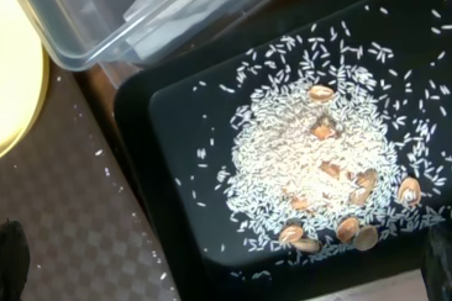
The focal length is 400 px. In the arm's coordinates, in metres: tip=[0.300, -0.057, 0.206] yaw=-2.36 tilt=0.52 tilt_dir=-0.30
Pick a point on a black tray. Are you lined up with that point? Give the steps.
Black tray: at (158, 121)
Spot straight below the gripper: (294, 166)
Gap right in the image ~ -0.110 m
Gap up in the image ~ 0.033 m
Image right, in the arm's axes = (cos(yaw), sin(yaw)) = (cos(-2.36), sin(-2.36)) = (-0.710, -0.704)
Image up, in the arm's axes = (-sin(yaw), cos(yaw)) = (0.704, -0.710)
Move = gap right * image right + gap up * image up = -0.110 * (-0.710, -0.704) + 0.033 * (0.704, -0.710) = (0.101, 0.054) m
New position = tip + move = (0.300, -0.057) + (0.101, 0.054) = (0.401, -0.003) m
Distance to move = sqrt(0.101**2 + 0.054**2) = 0.115 m
Lined up (within 0.02 m)? 0.115 >= 0.02, so no
